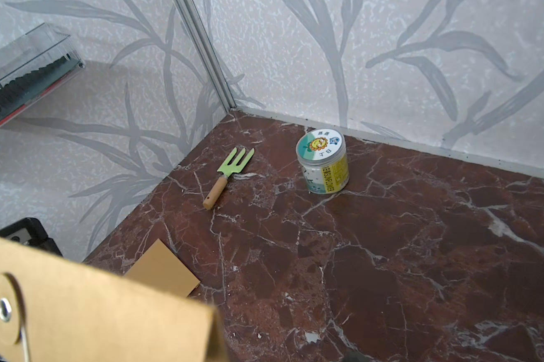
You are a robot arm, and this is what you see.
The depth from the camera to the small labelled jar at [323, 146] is 49.0 cm.
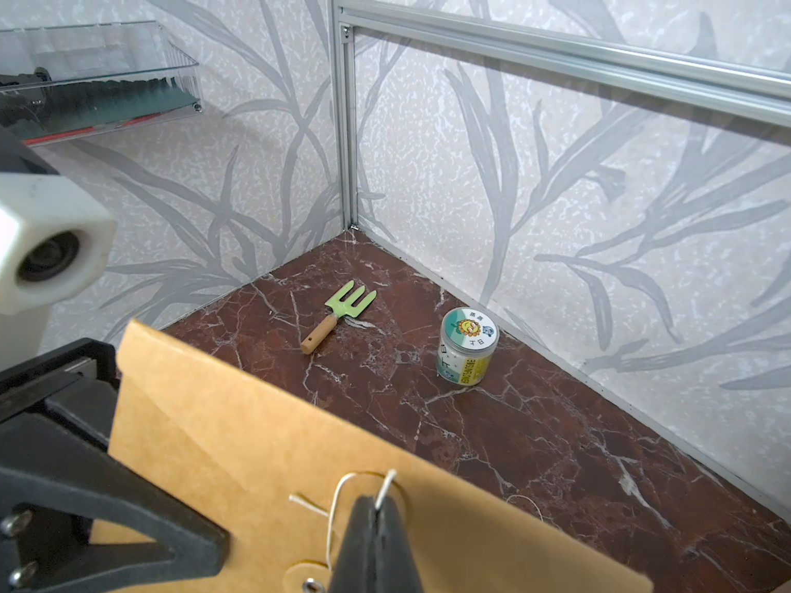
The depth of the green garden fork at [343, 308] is 65.1 cm.
